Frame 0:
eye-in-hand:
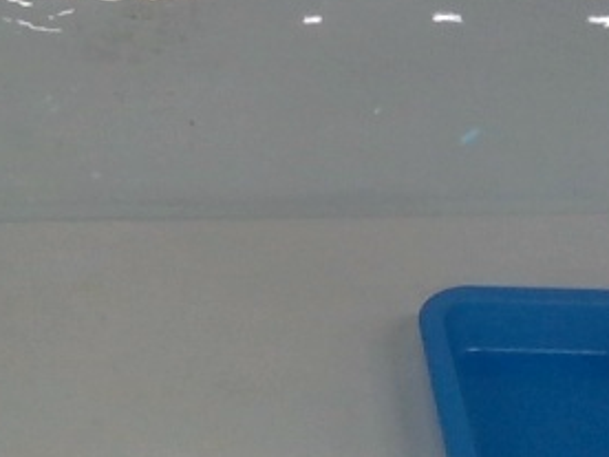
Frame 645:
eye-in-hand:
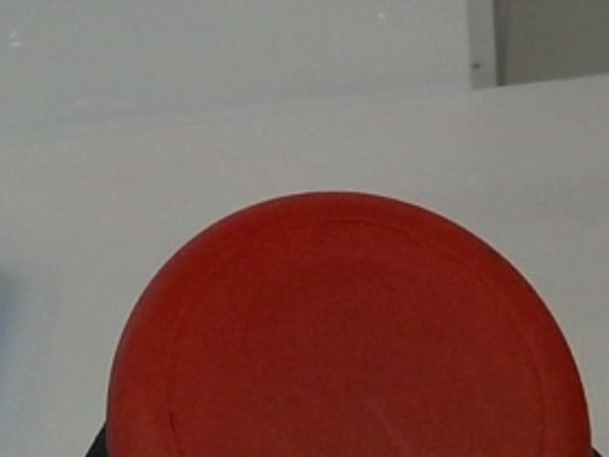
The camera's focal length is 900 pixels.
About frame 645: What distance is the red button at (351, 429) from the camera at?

7 centimeters

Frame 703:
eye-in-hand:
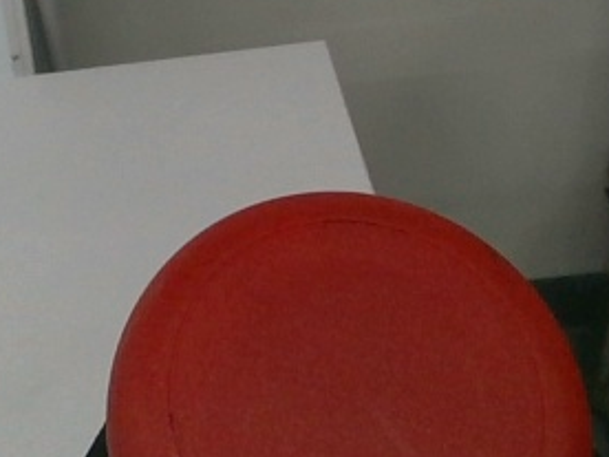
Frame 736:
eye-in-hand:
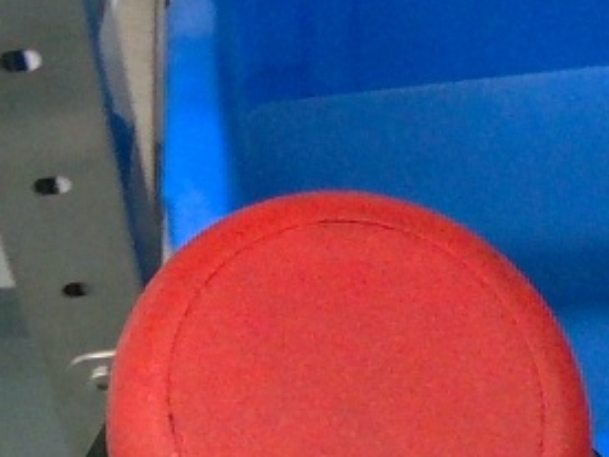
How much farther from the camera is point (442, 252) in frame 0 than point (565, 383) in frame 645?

54 centimeters

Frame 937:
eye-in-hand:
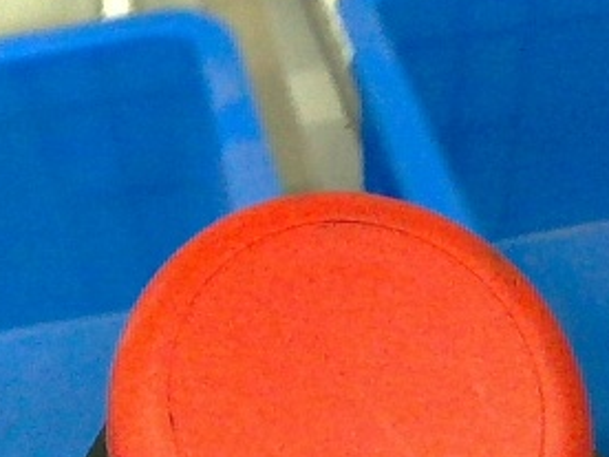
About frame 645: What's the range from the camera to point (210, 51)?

63 centimeters

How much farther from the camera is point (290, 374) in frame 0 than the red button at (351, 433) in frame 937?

44 centimeters

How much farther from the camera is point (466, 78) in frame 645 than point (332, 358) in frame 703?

59 centimeters

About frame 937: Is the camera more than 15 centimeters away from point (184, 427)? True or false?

false

